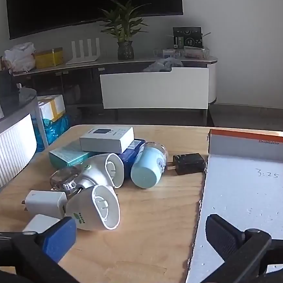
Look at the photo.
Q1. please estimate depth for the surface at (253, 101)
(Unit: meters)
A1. roughly 1.583 meters

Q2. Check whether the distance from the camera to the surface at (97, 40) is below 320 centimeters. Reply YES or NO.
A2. YES

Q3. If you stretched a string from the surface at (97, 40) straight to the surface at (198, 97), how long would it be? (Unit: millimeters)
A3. roughly 844 millimeters

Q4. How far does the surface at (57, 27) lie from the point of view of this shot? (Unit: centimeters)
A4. roughly 156.3 centimeters

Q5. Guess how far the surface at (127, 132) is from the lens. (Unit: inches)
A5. roughly 15.2 inches

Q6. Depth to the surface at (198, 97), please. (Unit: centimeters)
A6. roughly 123.6 centimeters

